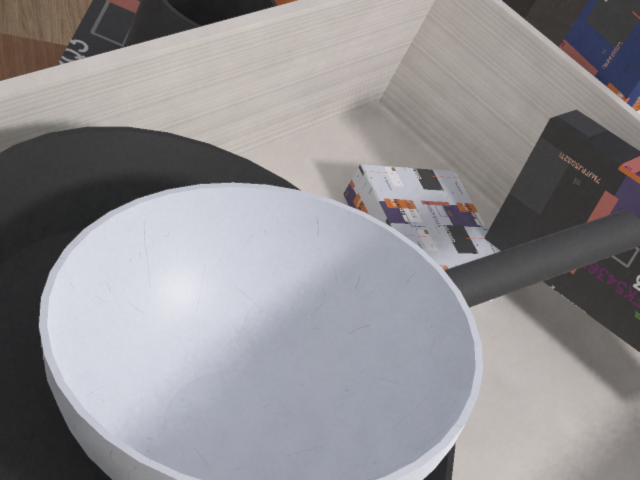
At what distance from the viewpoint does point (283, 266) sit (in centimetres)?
56.8

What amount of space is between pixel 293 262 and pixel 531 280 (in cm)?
14.4

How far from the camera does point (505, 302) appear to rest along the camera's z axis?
788mm

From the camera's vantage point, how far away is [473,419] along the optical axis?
2.297 feet

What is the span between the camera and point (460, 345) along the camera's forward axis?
514 mm

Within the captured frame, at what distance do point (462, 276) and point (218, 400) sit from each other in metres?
0.15

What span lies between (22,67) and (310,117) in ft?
0.61

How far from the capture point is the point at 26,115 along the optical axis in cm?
57.6

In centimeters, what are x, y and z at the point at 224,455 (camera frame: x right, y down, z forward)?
(-4.0, 8.9, 51.8)

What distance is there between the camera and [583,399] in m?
0.75

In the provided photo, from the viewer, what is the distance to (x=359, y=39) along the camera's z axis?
2.600ft

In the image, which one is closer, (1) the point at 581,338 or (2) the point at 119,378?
(2) the point at 119,378

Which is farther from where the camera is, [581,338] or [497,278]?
[581,338]

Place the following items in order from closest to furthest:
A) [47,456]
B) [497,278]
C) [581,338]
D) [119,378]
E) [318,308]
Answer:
[47,456], [119,378], [318,308], [497,278], [581,338]

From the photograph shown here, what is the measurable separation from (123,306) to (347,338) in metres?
0.10

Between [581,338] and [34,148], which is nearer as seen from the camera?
[34,148]

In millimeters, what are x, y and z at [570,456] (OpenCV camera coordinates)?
(142, 123, 711)

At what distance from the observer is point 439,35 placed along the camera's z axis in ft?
2.77

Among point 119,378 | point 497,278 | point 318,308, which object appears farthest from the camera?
point 497,278

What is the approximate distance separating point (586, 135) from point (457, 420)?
0.31 metres

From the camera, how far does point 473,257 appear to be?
759mm

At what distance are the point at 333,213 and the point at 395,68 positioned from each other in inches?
13.32

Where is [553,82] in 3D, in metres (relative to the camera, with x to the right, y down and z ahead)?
(0.150, -0.101, 0.803)
